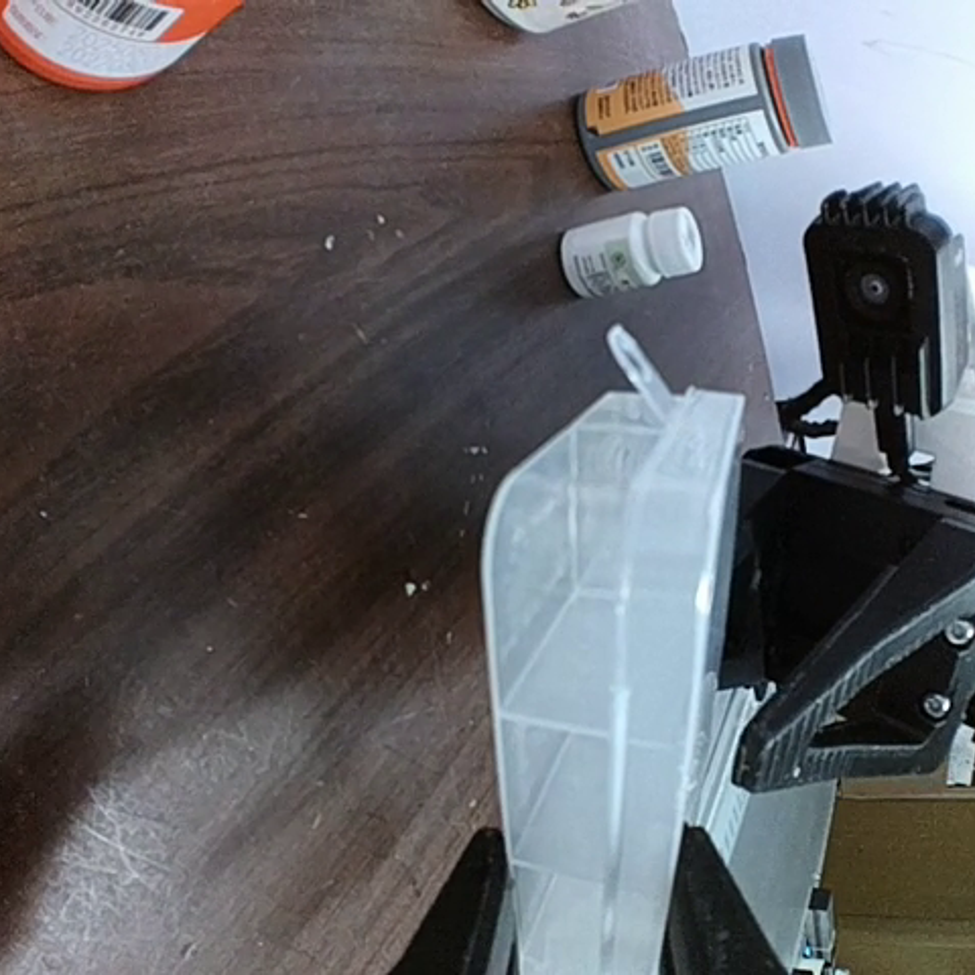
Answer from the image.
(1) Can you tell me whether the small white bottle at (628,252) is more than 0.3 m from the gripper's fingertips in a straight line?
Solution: Nope.
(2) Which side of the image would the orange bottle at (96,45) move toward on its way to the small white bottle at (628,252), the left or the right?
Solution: Right.
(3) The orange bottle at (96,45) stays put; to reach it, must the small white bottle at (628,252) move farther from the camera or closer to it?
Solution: Closer.
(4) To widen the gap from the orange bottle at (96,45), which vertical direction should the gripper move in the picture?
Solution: Down.
